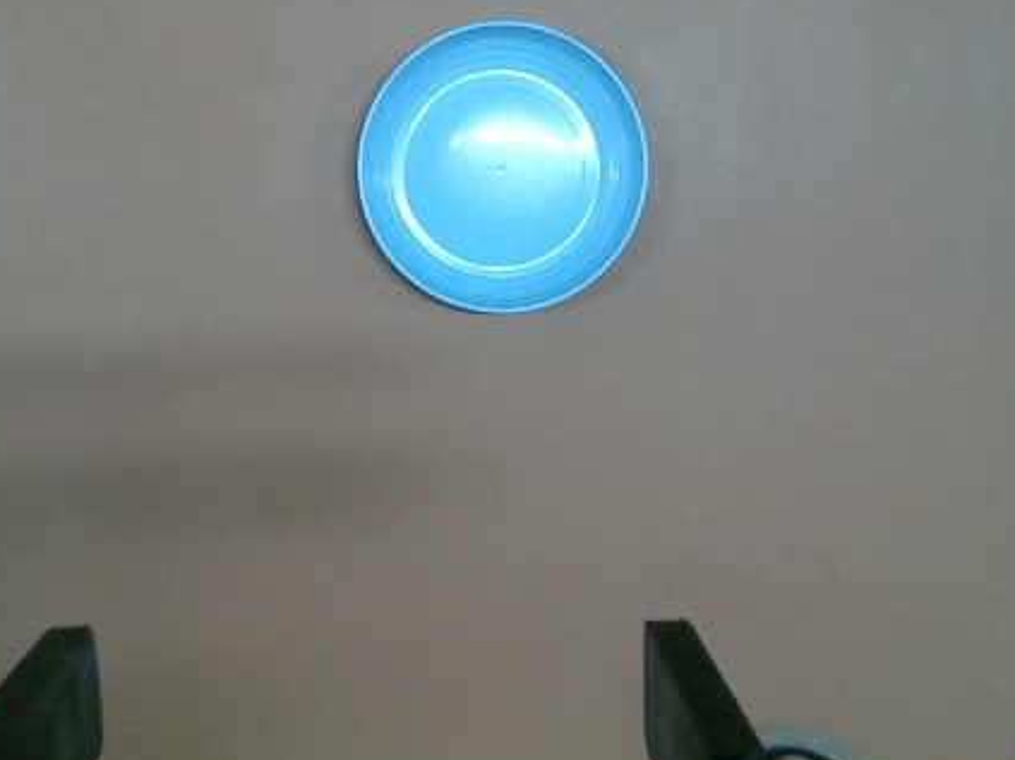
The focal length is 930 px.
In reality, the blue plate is 19.7 cm wide.
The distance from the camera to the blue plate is 64.7 cm.
